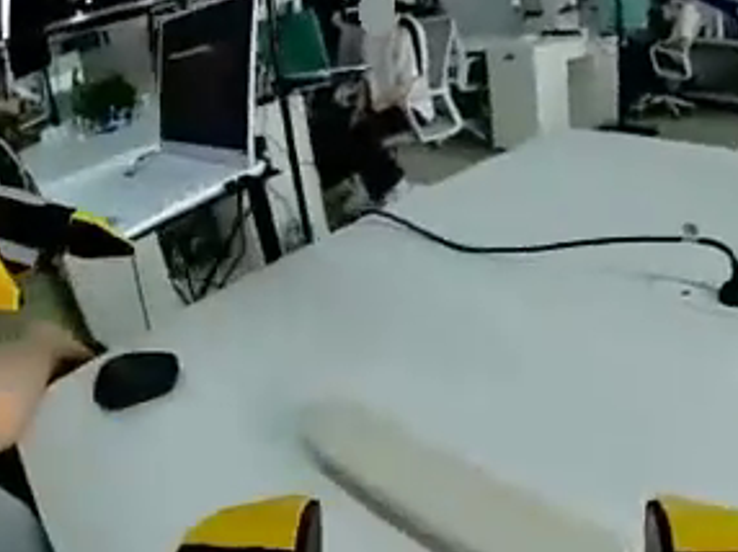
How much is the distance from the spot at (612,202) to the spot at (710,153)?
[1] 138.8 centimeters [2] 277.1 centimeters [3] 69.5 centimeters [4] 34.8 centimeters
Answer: 4
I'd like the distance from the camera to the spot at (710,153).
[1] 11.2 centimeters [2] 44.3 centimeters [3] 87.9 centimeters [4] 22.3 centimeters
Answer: 3
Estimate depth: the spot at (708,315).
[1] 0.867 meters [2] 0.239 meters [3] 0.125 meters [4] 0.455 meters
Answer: 4
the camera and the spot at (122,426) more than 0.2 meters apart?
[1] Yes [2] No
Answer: 1
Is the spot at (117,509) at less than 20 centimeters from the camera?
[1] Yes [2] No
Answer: 2
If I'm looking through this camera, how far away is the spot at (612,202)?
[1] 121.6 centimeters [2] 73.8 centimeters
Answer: 2
